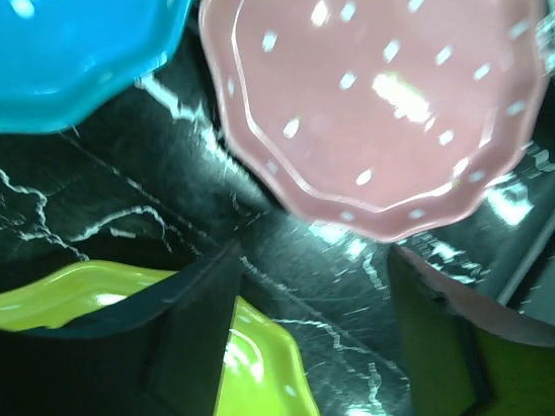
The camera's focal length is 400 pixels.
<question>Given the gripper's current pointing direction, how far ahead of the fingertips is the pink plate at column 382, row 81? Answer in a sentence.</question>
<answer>That'd be 107 mm.</answer>
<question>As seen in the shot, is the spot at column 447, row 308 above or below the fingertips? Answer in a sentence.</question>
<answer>In the shot, the spot at column 447, row 308 is below the fingertips.</answer>
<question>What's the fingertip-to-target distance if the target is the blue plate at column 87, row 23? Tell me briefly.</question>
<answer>Close to 136 mm.</answer>
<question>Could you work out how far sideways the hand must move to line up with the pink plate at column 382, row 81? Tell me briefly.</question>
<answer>Roughly 35 mm to the right.</answer>
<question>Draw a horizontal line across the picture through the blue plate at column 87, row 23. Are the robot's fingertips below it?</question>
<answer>Yes.</answer>
